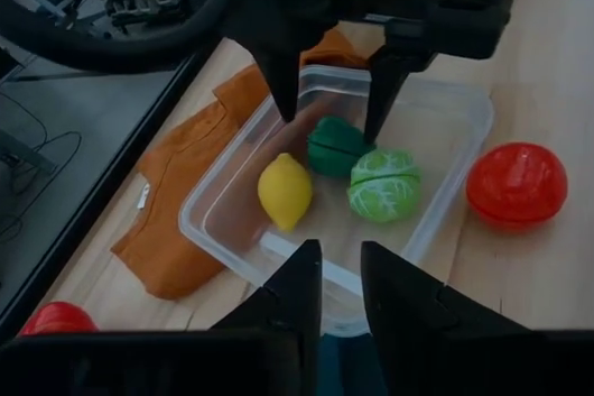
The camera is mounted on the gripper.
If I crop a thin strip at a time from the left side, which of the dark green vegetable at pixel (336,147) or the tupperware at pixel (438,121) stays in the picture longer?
the tupperware
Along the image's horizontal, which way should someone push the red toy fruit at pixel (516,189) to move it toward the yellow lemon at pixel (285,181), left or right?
left
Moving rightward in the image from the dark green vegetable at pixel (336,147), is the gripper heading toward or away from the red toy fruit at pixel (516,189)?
toward
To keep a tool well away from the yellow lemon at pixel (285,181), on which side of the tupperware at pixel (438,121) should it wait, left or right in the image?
right
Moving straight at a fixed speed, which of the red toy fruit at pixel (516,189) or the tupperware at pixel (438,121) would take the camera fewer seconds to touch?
the red toy fruit
